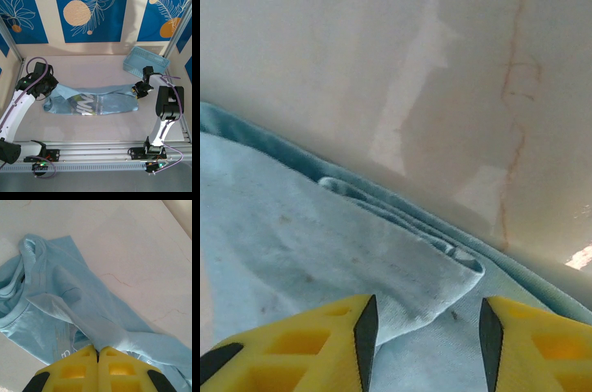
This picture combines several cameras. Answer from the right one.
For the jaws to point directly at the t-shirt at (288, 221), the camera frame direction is up.
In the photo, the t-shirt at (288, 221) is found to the left of the gripper.
